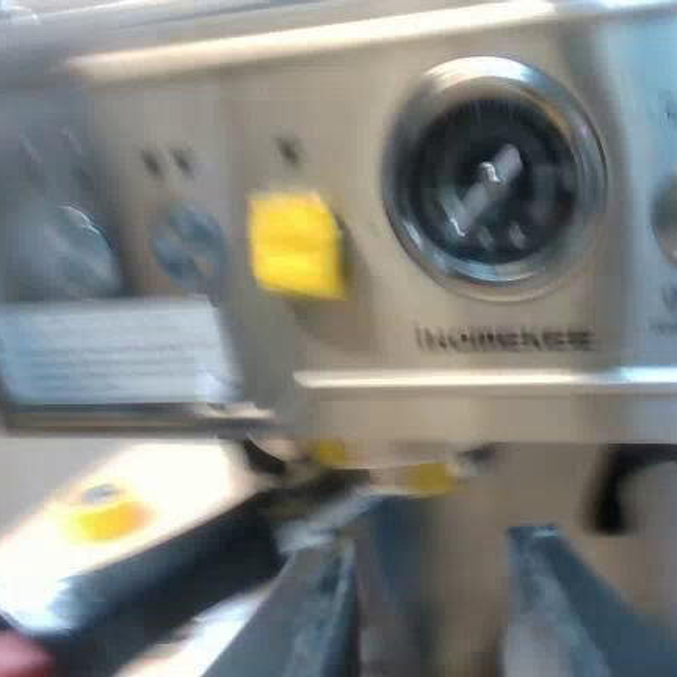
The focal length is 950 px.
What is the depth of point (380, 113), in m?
0.212
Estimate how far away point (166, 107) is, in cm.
22.8
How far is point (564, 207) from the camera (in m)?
0.208
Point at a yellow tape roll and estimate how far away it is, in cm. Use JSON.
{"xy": [104, 513], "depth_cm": 69.8}
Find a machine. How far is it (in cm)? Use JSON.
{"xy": [571, 243], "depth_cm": 21.0}
